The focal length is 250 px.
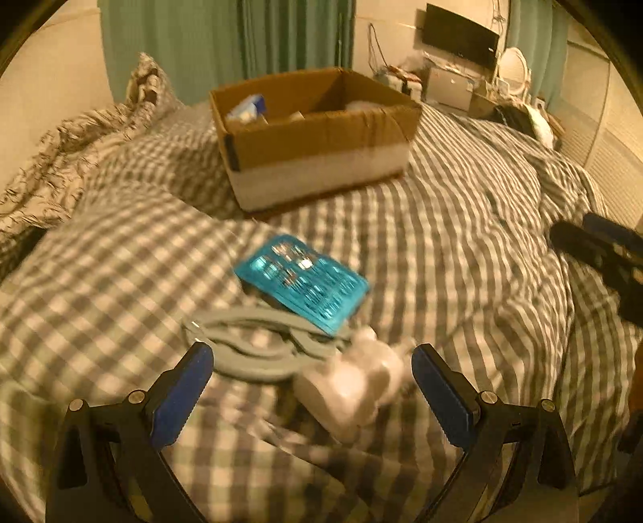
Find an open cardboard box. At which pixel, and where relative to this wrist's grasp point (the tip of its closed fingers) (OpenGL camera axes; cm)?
(318, 137), offset (0.6, 15.9, -6.7)

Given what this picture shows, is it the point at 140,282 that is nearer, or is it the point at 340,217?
the point at 140,282

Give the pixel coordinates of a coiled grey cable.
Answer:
[257, 342]

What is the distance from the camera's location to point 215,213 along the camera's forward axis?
243mm

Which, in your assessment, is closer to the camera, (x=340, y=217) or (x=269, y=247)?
(x=269, y=247)

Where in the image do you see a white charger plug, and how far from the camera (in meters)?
[354, 386], 0.118 meters

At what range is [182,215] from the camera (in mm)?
193

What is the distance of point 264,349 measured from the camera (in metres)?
0.149

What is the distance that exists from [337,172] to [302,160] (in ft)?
0.148

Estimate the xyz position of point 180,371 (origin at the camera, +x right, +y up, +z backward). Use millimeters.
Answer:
(-48, -35, -77)

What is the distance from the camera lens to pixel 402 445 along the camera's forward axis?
10.9 cm

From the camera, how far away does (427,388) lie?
0.282ft

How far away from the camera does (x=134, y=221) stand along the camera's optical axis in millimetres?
151

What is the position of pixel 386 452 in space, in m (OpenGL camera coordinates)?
(0.042, -0.099, -0.108)

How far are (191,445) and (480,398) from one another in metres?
0.119

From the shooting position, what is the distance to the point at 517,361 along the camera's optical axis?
12.1cm

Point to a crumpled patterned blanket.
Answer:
(60, 161)

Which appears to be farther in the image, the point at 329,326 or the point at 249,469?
the point at 329,326

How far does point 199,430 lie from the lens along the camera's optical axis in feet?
0.295

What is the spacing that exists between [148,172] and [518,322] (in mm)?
433

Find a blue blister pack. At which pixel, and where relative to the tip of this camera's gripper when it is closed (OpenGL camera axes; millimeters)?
[304,284], offset (-6, 28, -58)

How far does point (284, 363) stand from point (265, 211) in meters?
0.162
